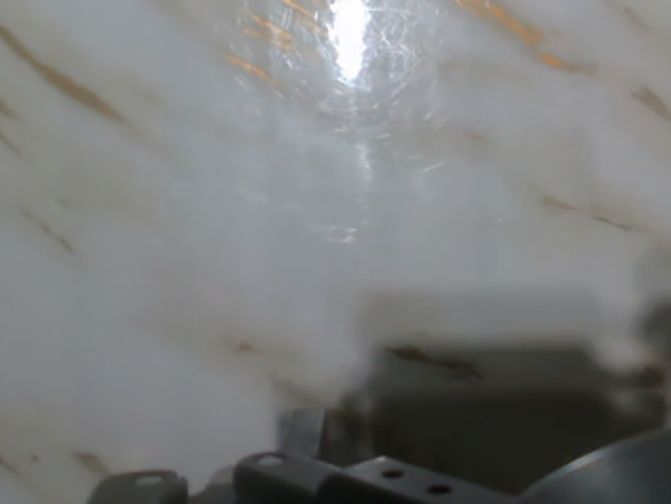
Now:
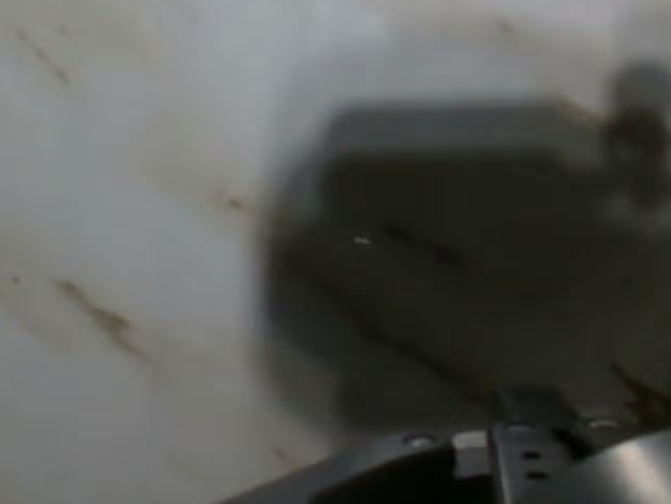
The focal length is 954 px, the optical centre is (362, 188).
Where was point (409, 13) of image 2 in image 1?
[387, 140]
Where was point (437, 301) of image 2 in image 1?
[458, 420]
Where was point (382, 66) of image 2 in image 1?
[368, 193]
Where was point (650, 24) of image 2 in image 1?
[615, 117]
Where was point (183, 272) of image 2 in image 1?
[200, 425]
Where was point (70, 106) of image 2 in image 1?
[76, 274]
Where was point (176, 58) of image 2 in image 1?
[173, 213]
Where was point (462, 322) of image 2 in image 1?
[488, 439]
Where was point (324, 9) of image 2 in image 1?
[307, 147]
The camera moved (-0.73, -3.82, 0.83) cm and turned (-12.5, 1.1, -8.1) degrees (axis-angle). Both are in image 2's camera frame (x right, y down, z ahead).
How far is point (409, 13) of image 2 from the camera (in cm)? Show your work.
In image 1: (387, 140)
Lens distortion: small
Without the rotation = (387, 140) rotated by (12.5, -1.1, 8.1) degrees = (391, -71)
Parallax in y = -71 - 13 = -84 px
Pixels from centre = -71 - 188 = -259 px
Depth = (focal length × move down - pixels from centre × move ahead) / parallax = (954 × (-3.82) - (-259) × 0.83) / (-84) = (-3644.28 - (-214.97)) / (-84) = -3429.31 / (-84) = 40.8 cm
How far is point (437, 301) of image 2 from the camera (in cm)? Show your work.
In image 1: (458, 420)
Lens distortion: small
Without the rotation = (458, 420) rotated by (12.5, -1.1, 8.1) degrees = (419, 217)
Parallax in y = 217 - 301 = -84 px
Pixels from centre = 217 - 188 = 29 px
Depth = (focal length × move down - pixels from centre × move ahead) / parallax = (954 × (-3.82) - 29 × 0.83) / (-84) = (-3644.28 - 24.07) / (-84) = -3668.35 / (-84) = 43.7 cm
